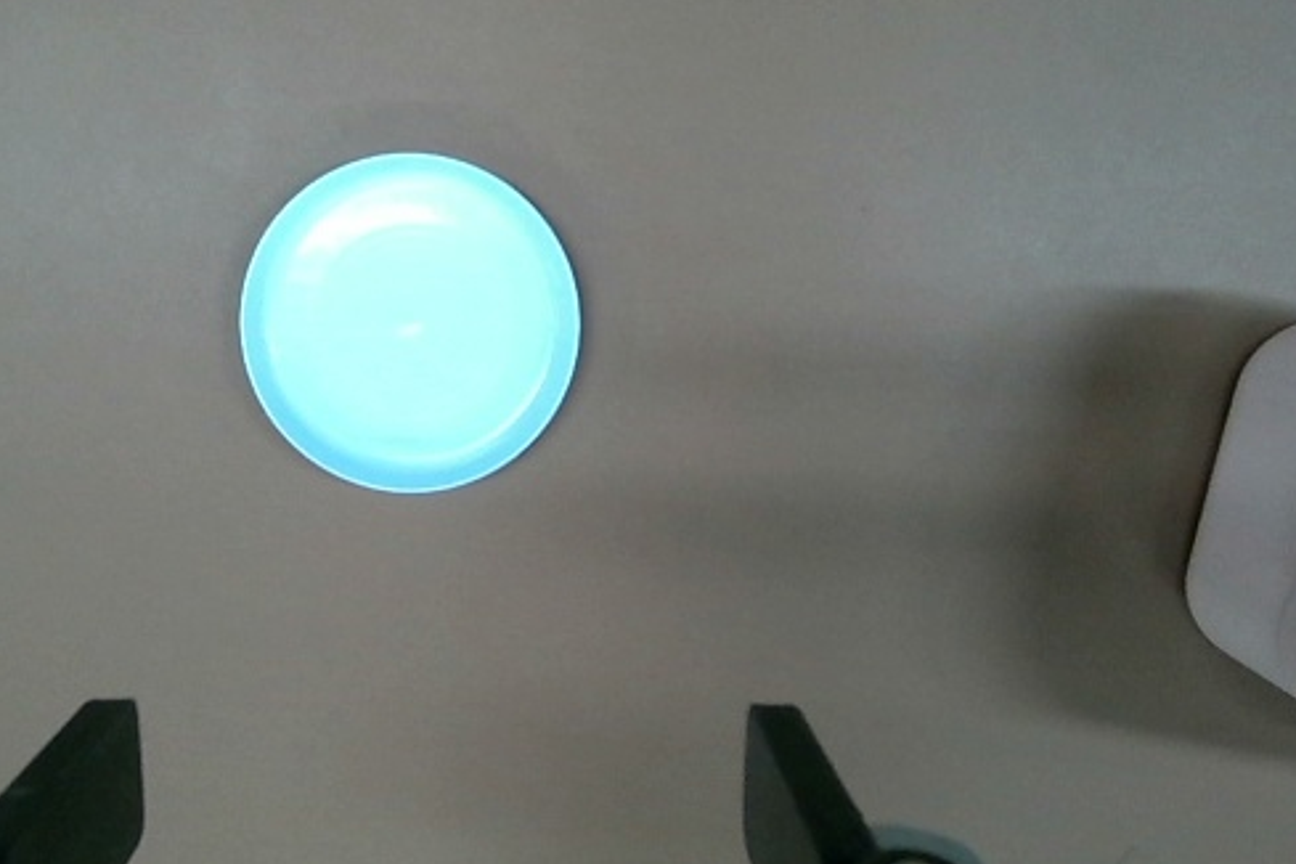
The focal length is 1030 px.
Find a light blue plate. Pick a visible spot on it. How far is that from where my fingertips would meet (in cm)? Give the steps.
Where the fingertips would meet: at (442, 762), depth ≈ 16.4 cm
Light blue plate: at (406, 308), depth ≈ 57.5 cm
Forward = object depth - fingertip depth = 57.5 - 16.4 = 41.1 cm
Right of the fingertips ≈ -4.5 cm
Down from the fingertips ≈ -9.9 cm
Distance = √(forward² + right² + down²) = √(41.1² + (-4.5)² + (-9.9)²) = 42.5 cm
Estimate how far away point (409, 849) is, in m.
0.614
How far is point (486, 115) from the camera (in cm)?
56.8
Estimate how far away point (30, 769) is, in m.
0.127
